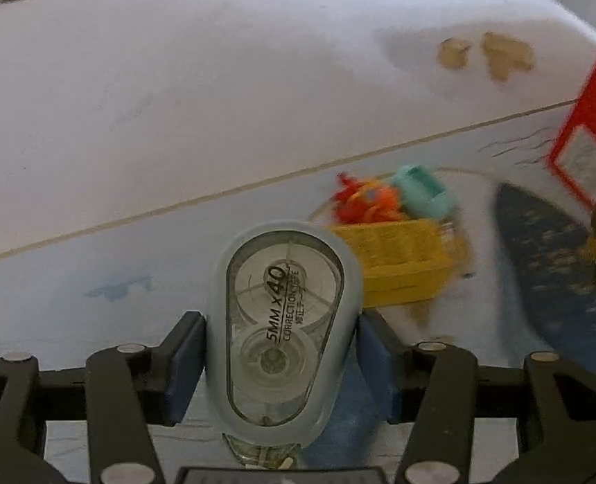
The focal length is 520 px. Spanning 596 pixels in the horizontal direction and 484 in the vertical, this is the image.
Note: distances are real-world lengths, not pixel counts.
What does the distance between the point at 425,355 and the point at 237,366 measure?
5.9 cm

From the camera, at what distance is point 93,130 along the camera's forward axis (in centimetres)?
32.0

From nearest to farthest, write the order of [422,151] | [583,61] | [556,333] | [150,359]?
[150,359]
[556,333]
[422,151]
[583,61]

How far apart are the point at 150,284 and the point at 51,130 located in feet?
0.469

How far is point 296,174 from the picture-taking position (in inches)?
12.51

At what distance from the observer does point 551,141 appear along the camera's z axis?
1.240 ft

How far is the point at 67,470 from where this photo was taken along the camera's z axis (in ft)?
0.634

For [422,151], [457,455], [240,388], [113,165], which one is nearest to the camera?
[457,455]

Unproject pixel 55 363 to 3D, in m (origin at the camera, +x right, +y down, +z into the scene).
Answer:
(-0.114, 0.059, 0.223)

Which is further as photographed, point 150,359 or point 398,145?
point 398,145

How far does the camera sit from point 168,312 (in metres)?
0.249

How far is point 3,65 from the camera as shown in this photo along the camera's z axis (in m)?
0.352

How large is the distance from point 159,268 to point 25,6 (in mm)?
335

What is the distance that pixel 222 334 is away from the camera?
14.6 cm

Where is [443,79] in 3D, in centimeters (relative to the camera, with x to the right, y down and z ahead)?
(12.3, -13.4, 40.8)

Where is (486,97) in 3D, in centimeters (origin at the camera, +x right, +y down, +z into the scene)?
(15.8, -11.8, 40.1)

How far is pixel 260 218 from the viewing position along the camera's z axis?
11.54 inches

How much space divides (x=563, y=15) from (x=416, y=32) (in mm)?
262

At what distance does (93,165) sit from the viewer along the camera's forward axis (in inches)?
11.86

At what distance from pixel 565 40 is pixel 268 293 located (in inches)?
20.75

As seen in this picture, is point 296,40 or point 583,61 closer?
point 296,40

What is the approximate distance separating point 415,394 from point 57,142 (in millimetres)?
290

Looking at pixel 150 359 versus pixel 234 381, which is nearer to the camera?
pixel 150 359
